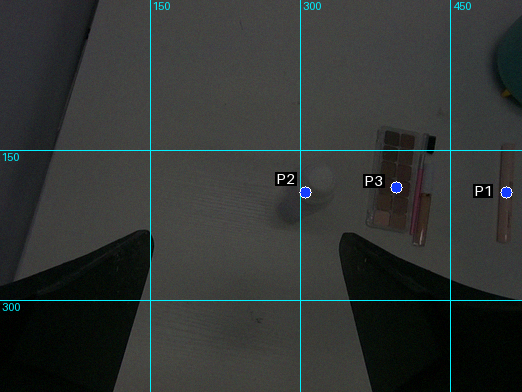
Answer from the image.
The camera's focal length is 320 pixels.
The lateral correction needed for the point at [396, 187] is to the right.
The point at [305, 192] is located 10.9 cm from the end effector's fingertips.
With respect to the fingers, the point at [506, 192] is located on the right.
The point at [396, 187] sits 39.9 cm from the camera.
